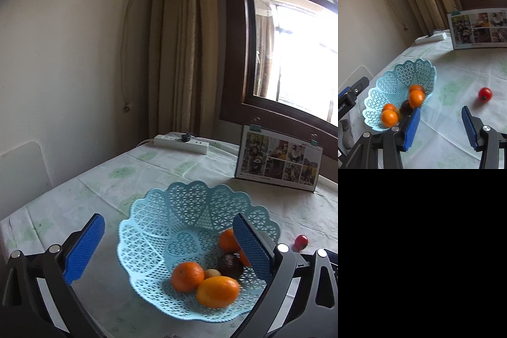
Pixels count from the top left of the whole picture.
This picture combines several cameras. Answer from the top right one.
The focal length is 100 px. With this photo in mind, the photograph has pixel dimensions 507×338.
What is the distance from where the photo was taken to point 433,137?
16.8 cm

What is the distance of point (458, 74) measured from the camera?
0.255 m

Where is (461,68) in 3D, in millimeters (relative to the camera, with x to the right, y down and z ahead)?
(106, -45, 266)

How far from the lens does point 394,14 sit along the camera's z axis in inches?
27.51

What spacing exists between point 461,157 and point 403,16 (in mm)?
971

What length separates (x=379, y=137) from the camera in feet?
0.248

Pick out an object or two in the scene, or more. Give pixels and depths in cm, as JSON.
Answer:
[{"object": "bench", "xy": [500, 76], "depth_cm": 18.6}]

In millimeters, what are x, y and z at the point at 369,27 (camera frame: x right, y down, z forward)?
(-435, -424, 631)

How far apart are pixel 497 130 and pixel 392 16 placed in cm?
94.5

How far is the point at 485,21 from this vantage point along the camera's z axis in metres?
0.238

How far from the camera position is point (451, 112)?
0.620ft

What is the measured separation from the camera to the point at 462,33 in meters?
0.306

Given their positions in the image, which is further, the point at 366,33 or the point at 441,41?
the point at 366,33

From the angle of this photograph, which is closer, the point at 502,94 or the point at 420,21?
the point at 502,94

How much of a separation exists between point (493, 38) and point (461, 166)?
1.175 ft

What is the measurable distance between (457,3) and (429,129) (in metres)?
0.852

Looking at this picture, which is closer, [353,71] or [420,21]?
[353,71]

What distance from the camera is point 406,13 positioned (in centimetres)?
74.8
